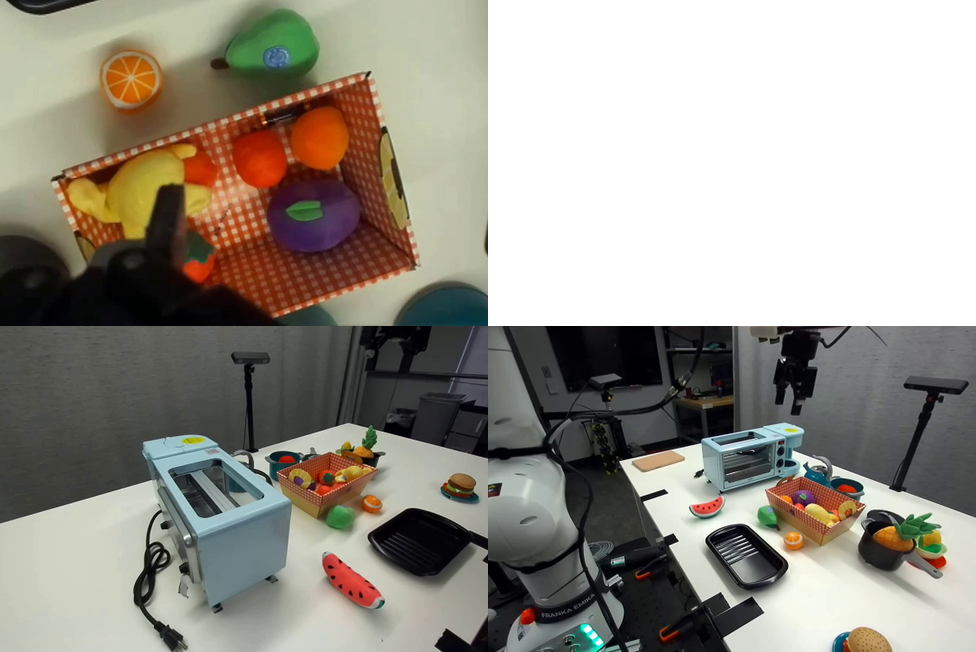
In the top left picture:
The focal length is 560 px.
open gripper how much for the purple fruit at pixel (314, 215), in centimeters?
8.3 cm.
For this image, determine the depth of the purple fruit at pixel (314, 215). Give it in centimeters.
49.6 cm.
